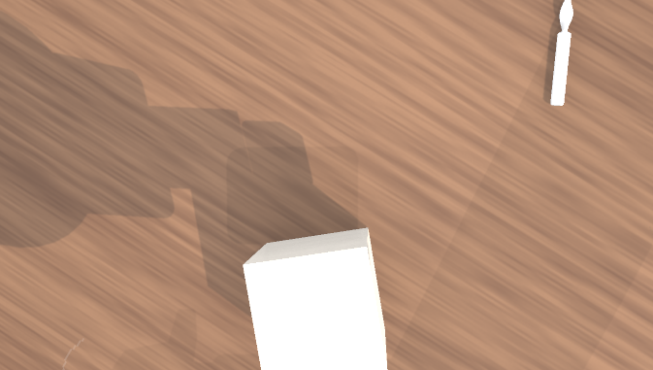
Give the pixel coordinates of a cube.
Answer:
(316, 308)

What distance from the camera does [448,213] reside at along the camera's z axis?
0.194 metres

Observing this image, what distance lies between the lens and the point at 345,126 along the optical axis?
0.638 feet

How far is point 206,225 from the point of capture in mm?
202

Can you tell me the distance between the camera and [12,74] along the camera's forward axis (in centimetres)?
20.4

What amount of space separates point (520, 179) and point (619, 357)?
73mm

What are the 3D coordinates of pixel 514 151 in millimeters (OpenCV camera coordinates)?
(67, -12, 190)

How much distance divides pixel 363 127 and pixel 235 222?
0.060 m

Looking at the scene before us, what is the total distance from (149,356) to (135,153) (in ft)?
0.260

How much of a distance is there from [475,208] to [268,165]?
77 millimetres

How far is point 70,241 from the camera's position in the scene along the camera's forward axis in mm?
207

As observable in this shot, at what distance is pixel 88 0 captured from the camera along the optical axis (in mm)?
200

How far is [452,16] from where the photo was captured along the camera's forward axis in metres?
0.188

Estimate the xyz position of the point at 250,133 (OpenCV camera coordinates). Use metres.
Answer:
(-0.028, -0.019, 0.198)

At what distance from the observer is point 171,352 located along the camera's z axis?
8.15 inches
